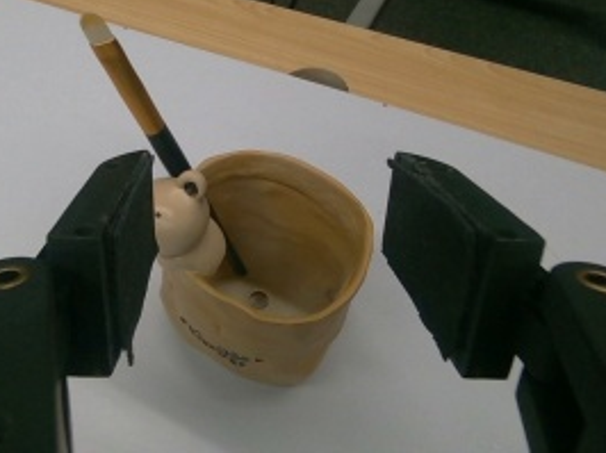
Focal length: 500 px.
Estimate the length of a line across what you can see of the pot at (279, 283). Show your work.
Actual size ≈ 8.9 cm
Edges: (226, 366), (305, 165)
Apparent size = √((305 - 226)² + (366 - 165)²) = 216 px
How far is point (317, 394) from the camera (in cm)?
21.9
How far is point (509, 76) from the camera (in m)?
0.38
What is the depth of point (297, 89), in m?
0.34
